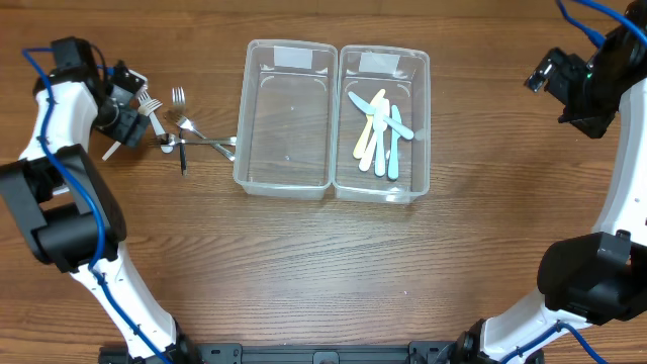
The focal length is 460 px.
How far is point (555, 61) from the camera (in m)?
0.68
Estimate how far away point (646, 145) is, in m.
0.46
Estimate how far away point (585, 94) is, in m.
0.63
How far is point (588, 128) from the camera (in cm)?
68.3
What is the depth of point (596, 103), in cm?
62.0
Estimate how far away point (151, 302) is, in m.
0.65
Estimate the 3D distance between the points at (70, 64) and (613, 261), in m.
0.77
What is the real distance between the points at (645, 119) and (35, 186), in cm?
66.8
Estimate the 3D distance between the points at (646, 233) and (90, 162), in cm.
58.4
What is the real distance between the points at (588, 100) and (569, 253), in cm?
25.3
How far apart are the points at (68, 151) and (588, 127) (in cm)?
69.6
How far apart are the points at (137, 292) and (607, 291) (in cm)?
56.0
